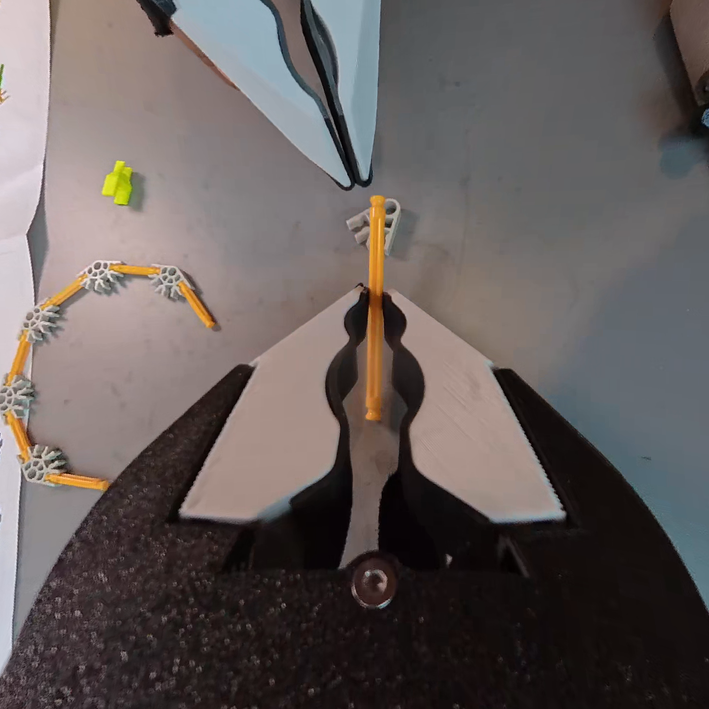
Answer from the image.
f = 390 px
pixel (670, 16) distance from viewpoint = 16.0 cm
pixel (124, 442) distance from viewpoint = 17.4 cm
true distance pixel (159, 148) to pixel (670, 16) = 25.0 cm
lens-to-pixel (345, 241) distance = 17.2 cm
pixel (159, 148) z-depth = 20.0 cm
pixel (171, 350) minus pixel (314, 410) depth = 9.2 cm
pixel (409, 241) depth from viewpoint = 16.6 cm
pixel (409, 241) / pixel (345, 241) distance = 2.8 cm
